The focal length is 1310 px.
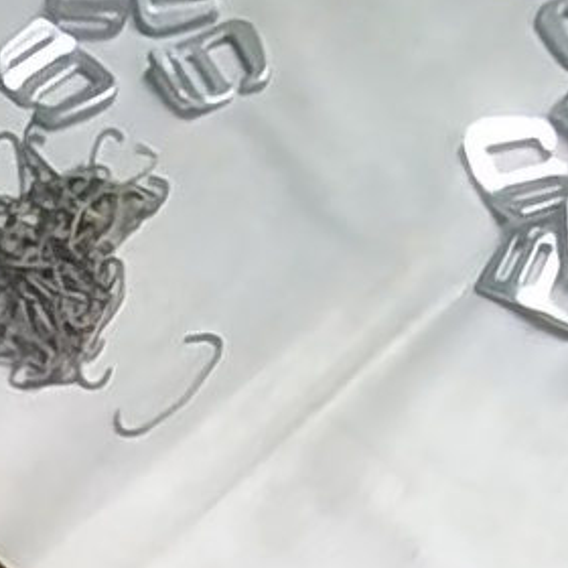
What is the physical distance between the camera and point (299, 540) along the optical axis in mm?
418

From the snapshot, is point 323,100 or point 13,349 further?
point 323,100

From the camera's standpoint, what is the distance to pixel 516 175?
0.490m

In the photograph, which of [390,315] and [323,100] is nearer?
[390,315]

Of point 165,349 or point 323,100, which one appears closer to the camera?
point 165,349

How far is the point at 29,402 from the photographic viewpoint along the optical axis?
1.454 ft

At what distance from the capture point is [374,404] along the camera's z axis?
0.443 meters

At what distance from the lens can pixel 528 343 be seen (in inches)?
17.96

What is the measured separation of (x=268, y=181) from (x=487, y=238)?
0.272 feet

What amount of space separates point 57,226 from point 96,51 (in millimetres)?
86

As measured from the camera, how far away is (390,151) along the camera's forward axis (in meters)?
0.500

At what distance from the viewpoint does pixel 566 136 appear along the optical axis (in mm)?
502

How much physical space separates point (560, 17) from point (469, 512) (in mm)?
213

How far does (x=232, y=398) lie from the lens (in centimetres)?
44.2

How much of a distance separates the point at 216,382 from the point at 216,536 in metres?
0.056

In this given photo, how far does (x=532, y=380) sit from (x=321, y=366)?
0.071m

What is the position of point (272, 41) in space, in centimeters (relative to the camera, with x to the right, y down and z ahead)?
(-0.5, -9.4, 52.5)

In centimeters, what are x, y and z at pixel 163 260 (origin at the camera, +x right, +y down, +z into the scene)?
(-4.3, -0.8, 47.3)

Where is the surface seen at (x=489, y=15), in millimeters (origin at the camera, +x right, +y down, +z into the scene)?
(80, -105, 532)

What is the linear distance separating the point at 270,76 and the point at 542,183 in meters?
0.112

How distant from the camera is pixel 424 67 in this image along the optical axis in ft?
1.701
